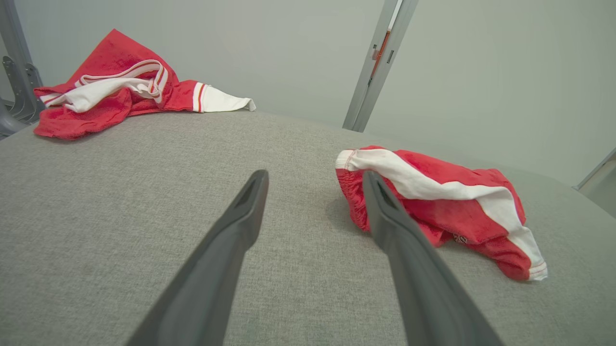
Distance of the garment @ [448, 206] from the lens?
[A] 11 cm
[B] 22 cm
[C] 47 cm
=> [B] 22 cm
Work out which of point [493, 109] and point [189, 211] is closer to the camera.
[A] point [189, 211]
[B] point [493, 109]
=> [A] point [189, 211]
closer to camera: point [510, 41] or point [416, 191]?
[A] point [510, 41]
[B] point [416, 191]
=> [B] point [416, 191]
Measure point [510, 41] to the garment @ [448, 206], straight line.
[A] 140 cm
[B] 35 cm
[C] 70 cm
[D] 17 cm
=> [C] 70 cm
